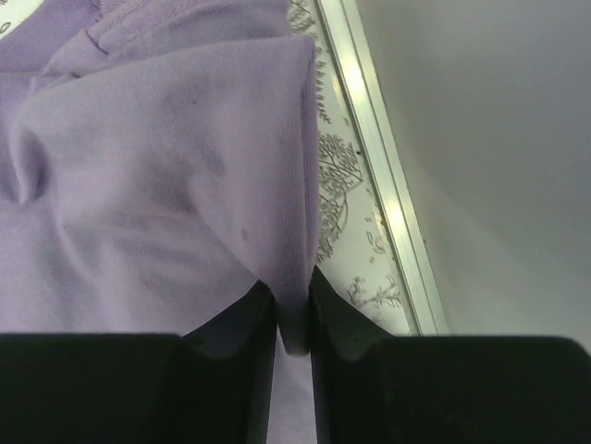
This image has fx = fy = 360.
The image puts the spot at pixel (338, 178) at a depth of 16.8 cm.
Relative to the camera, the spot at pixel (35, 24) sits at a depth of 13.5 cm.
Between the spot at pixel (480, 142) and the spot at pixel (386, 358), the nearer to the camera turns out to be the spot at pixel (386, 358).
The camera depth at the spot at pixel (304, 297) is 12.7 cm.
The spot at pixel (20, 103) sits 14.2 cm from the camera.
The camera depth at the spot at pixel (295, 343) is 13.3 cm.
